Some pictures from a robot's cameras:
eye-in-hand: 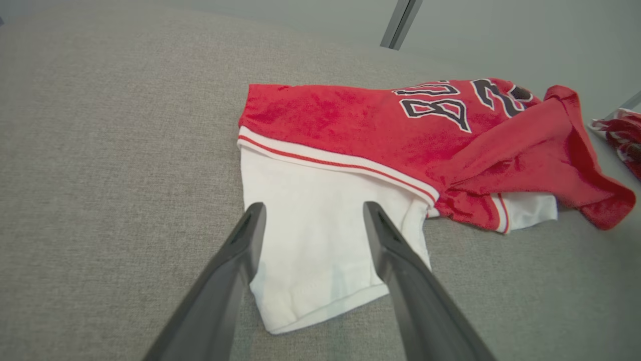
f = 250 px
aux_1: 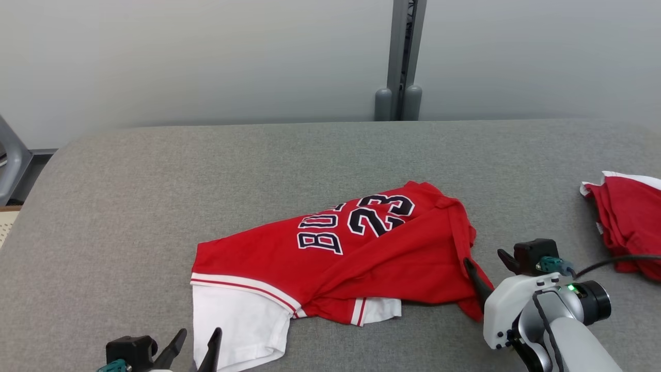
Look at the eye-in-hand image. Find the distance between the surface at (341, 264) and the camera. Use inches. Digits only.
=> 6.0
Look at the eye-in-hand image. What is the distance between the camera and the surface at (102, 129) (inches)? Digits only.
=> 6.9
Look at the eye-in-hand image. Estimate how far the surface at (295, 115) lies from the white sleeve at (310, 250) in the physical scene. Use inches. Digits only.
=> 4.2
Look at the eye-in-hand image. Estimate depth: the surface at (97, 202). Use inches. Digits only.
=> 5.7
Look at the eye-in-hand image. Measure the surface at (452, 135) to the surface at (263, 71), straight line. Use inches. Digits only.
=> 7.9
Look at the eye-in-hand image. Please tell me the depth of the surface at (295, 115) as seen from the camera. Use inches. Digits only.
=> 7.7
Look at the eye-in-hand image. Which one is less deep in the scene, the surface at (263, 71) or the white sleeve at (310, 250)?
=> white sleeve at (310, 250)
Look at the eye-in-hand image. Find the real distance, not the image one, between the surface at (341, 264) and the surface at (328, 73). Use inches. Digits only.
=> 9.0
